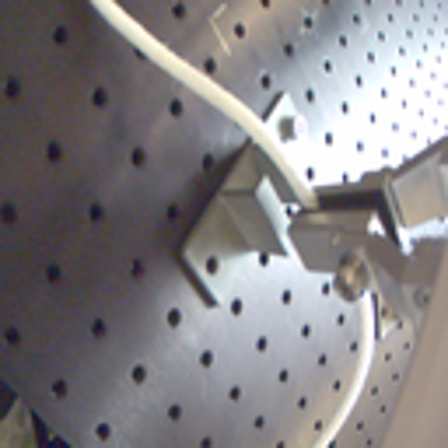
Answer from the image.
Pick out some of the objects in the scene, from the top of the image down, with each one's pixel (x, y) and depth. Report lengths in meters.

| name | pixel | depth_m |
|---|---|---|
| metal bolt | [292, 127] | 0.189 |
| perforated metal panel | [106, 162] | 0.140 |
| gray metal bracket | [246, 215] | 0.162 |

